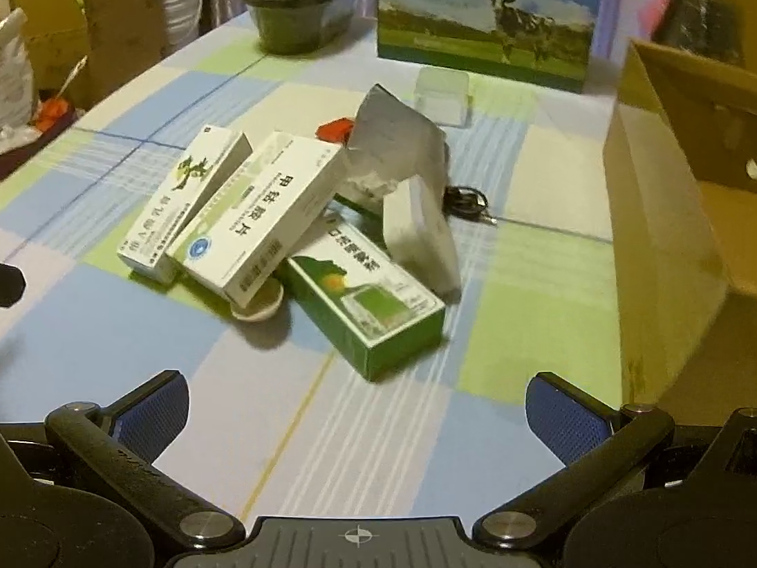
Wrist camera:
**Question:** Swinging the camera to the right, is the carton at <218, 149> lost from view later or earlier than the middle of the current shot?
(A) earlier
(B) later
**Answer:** A

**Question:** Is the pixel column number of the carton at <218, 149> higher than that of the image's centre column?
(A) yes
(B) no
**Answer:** B

